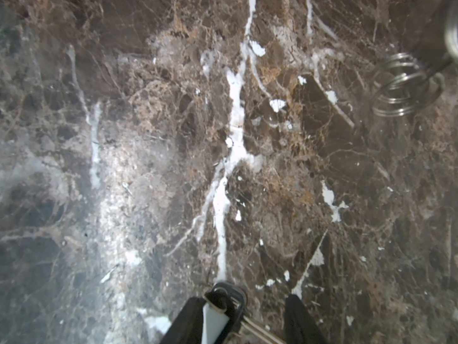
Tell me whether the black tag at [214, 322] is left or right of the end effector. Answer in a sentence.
With respect to the fingers, the black tag at [214, 322] is located on the left.

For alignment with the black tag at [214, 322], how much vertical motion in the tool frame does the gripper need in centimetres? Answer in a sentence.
The vertical component of the black tag at [214, 322]'s offset from the gripper axis, in the wrist image, is 2.3 cm down.

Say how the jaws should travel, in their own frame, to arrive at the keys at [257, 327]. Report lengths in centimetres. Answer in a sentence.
Seen from the gripper's frame, the fingertips reach the keys at [257, 327] by moving 0.9 cm right, 2.8 cm down and 0.9 cm forward.

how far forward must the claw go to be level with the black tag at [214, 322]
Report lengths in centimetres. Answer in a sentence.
The along-axis distance from the fingertips to the black tag at [214, 322] works out to 0.8 cm.

